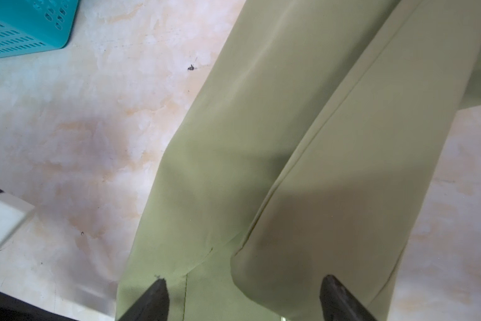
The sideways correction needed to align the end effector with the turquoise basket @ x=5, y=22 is 27.2 cm to the left.
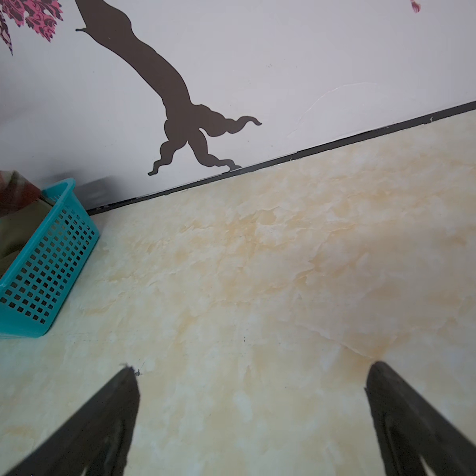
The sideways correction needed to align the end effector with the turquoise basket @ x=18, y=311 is 32.4 cm to the left.
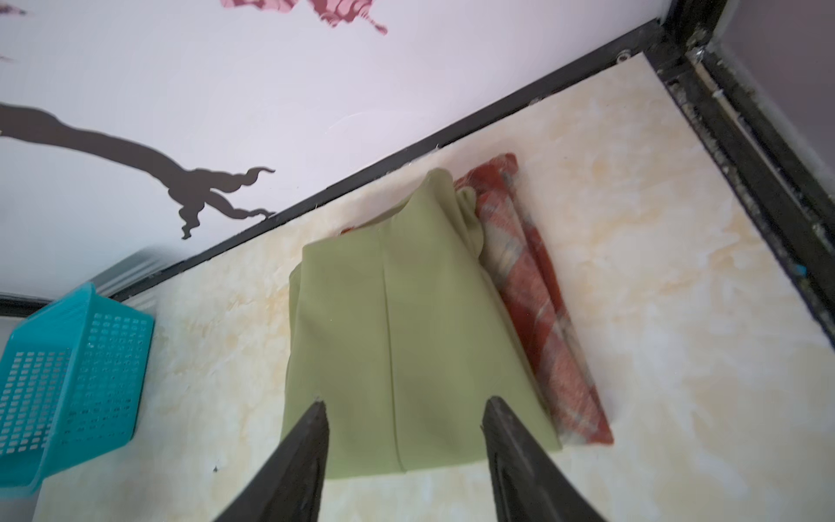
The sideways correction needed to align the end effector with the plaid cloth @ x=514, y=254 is 8.6 cm to the right.
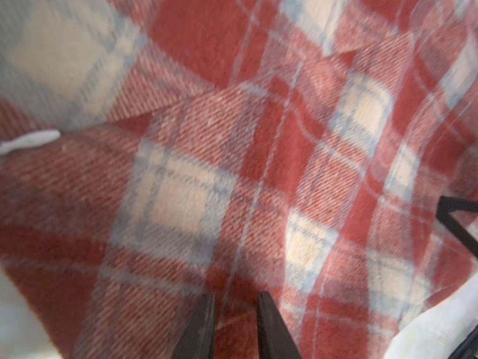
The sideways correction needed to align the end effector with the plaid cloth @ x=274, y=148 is 2.2 cm to the right.
